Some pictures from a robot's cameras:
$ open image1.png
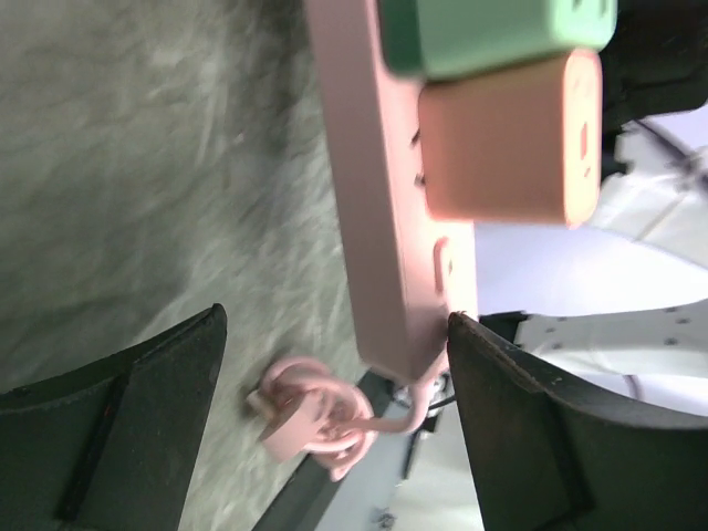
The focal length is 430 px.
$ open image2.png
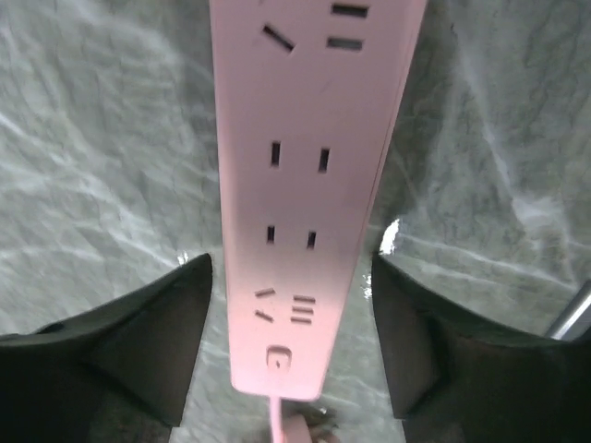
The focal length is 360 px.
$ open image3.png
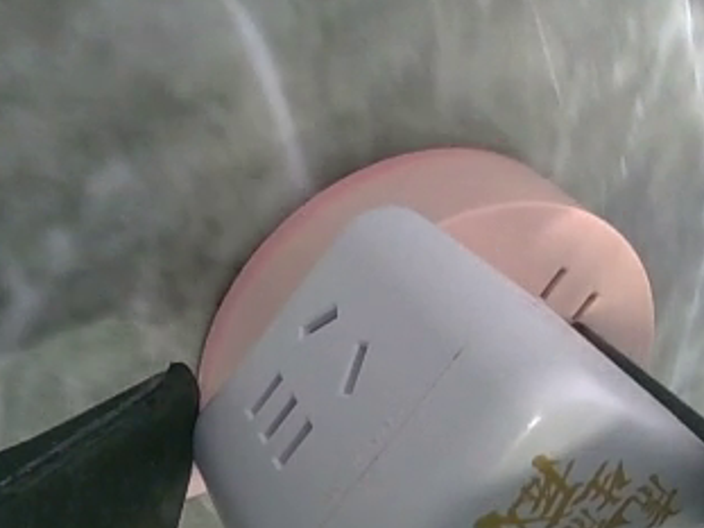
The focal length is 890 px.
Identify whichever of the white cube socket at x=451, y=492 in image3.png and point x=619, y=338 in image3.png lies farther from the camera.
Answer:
Point x=619, y=338 in image3.png
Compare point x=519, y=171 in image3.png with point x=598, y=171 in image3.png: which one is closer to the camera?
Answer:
Point x=519, y=171 in image3.png
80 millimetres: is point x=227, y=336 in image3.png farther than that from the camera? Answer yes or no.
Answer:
Yes
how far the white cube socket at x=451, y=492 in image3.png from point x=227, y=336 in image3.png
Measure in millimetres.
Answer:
80 millimetres
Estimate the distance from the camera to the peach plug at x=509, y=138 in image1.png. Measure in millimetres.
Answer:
106 millimetres
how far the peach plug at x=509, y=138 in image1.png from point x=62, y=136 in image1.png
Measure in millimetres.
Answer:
112 millimetres
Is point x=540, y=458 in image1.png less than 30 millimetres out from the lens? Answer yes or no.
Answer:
No
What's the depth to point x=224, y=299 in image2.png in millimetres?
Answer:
178 millimetres
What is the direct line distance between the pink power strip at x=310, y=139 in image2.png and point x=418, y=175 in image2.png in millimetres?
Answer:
53 millimetres
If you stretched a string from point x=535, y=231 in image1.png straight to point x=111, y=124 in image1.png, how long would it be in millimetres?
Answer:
731 millimetres
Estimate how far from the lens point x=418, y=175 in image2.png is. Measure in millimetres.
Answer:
126 millimetres
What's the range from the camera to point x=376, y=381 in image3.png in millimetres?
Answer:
121 millimetres
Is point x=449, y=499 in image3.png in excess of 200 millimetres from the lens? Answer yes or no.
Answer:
No
